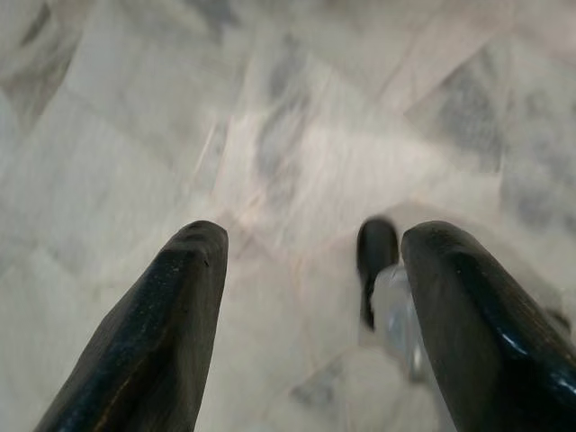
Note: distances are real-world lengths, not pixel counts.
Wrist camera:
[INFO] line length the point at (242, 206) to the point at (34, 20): 57cm.
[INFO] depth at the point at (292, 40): 66cm.
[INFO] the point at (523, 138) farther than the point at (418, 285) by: 52cm.
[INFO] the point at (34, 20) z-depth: 73cm.
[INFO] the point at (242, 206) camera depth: 66cm.
